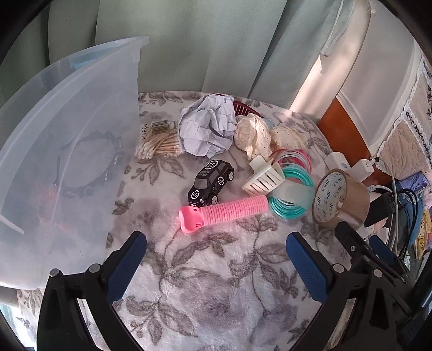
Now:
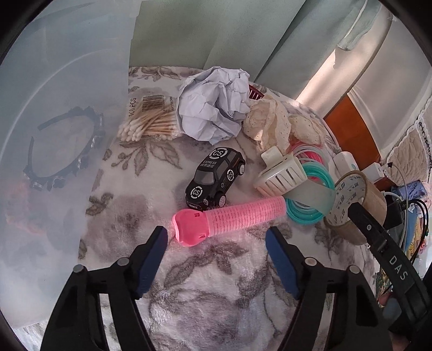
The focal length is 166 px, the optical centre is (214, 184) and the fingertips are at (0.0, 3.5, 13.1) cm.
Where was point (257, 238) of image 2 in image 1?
[245, 229]
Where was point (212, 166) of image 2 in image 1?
[206, 175]
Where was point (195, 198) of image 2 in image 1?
[194, 199]
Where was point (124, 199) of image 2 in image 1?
[142, 202]
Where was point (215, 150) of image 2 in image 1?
[209, 162]
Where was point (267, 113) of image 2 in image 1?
[250, 129]
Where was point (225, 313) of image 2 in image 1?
[218, 288]
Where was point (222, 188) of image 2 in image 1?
[214, 190]
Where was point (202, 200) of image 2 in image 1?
[199, 200]
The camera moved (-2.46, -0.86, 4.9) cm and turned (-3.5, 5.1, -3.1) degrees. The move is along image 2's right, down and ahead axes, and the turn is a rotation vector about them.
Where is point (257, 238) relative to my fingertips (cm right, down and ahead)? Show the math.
Same point in image 1: (245, 229)
Lens distortion: small
With the camera's turn undone = (245, 229) rotated by (3.5, -5.1, 3.1) degrees = (227, 219)
Shift in x = 227 - 257 = -30 px
Pixels from centre = 227 - 214 = 13 px
Depth = (focal length * move right - pixels from centre * move ahead) / shift = (166 * (-2.46) - 13 * 4.9) / (-30) = (-408.36 - 63.7) / (-30) = -472.06 / (-30) = 15.7 cm
Right of the camera ~ 4.3 cm
Down from the camera ~ 5.4 cm
Offset = (right, down, depth) - fingertips = (4.3, 5.4, 15.7) - (0.0, 3.5, 13.1) = (4.3, 1.9, 2.6) cm
Between the fingers? no
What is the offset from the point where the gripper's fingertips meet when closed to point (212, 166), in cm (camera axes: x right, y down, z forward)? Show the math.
Same point in image 1: (206, 175)
Lens distortion: small
With the camera's turn undone = (206, 175) rotated by (3.5, -5.1, 3.1) degrees = (192, 164)
Shift in x = 192 - 212 = -20 px
Pixels from centre = 192 - 214 = -22 px
Depth = (focal length * move right - pixels from centre * move ahead) / shift = (166 * (-2.46) - (-22) * 4.9) / (-20) = (-408.36 - (-107.8)) / (-20) = -300.56 / (-20) = 15.0 cm
Right of the camera = (x - centre x) * depth / focal length = (212 - 214) * 15.0 / 166 = -0.2 cm
Down from the camera = (y - centre y) * depth / focal length = (166 - 184) * 15.0 / 166 = -1.6 cm
Offset = (right, down, depth) - fingertips = (-0.2, -1.6, 15.0) - (0.0, 3.5, 13.1) = (-0.2, -5.1, 1.9) cm
Between the fingers? no
